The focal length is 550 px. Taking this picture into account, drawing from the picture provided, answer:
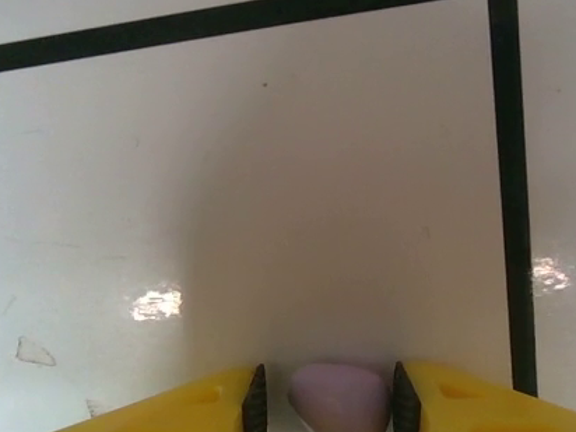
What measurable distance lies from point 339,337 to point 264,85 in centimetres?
4.2

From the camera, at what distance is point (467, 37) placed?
0.241 feet

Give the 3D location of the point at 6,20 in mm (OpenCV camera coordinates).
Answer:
(-41, -29, 82)

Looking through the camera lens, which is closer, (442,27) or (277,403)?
(442,27)

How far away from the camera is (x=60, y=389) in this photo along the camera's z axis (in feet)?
0.336

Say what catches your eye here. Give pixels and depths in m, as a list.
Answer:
- purple earbud (341,404): 0.090 m
- tabletop (288,127): 0.081 m

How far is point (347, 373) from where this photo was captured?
9.2 centimetres

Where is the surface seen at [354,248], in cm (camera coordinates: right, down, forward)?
(1.0, 0.5, 8.6)

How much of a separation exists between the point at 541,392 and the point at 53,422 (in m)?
0.087

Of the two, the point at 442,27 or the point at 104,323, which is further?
the point at 104,323

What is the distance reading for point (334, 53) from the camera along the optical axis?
0.077 m

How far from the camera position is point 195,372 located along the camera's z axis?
0.098m

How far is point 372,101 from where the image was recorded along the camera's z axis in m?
0.078

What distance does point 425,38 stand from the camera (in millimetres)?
74

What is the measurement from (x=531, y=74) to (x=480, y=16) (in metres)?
0.011

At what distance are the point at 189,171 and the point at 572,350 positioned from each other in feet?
0.219

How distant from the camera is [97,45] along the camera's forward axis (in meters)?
0.081
